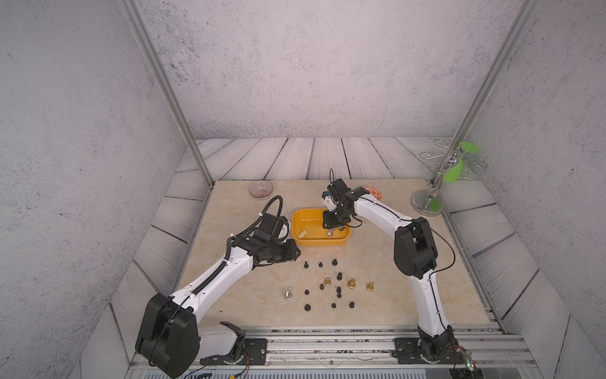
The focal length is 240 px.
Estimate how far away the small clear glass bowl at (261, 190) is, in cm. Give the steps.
Endpoints: (249, 190), (273, 190)
Physical size ~ 11.8 cm
Apparent size = 273 - 249 = 24 px
Depth = focal length * physical size / apparent size = 240 * 11.8 / 24 = 118.0 cm
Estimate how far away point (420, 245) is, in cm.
60.4
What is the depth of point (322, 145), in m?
1.112
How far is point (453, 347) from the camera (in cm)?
74.8
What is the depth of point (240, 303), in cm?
85.2
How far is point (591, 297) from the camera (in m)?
0.578
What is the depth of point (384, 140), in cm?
109.6
